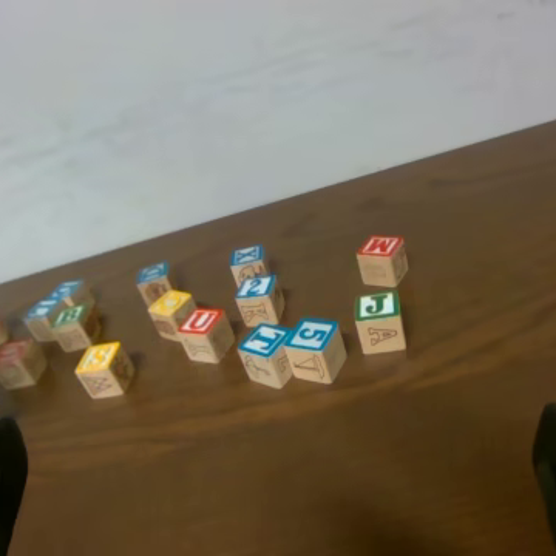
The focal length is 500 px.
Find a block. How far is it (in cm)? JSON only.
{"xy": [314, 346], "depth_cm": 32.7}
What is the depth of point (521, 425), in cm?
27.3
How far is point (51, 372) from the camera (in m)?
0.446
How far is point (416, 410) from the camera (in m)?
0.301
